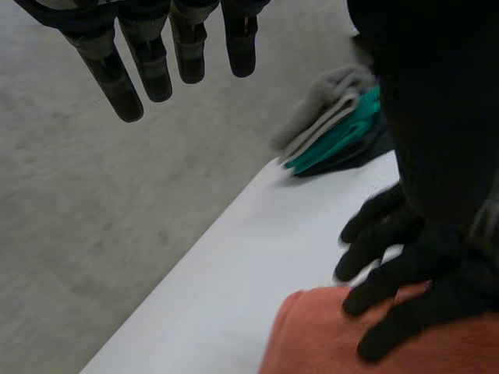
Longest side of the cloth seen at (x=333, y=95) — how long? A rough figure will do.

23 cm

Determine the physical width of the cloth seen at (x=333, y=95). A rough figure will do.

8 cm

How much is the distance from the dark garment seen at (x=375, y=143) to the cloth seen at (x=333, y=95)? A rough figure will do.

12 cm

